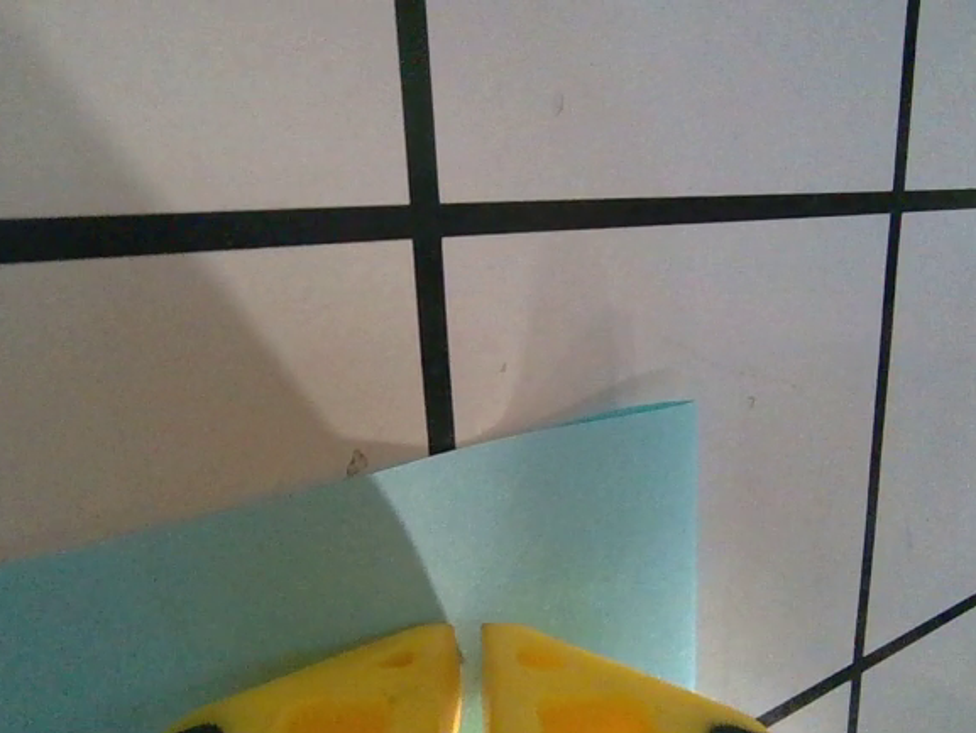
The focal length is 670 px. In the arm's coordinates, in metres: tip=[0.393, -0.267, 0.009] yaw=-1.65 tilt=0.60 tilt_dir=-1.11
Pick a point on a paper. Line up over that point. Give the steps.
Paper: at (61, 659)
Going straight down, the gripper lands at: (459, 652)
Offset right in the image ≈ -0.048 m
Offset up in the image ≈ 0.012 m
Image right, in the arm's axes = (cos(yaw), sin(yaw)) = (cos(-1.65), sin(-1.65)) = (-0.079, -0.997)
Image up, in the arm's axes = (-sin(yaw), cos(yaw)) = (0.997, -0.079)
Move = offset right * image right + offset up * image up = -0.048 * (-0.079, -0.997) + 0.012 * (0.997, -0.079) = (0.016, 0.047) m
Target = tip + move = (0.393, -0.267) + (0.016, 0.047) = (0.409, -0.220) m
Distance to move = sqrt(0.016^2 + 0.047^2) = 0.050 m
Already lined up (within 0.02 m)? 0.050 >= 0.02, so no
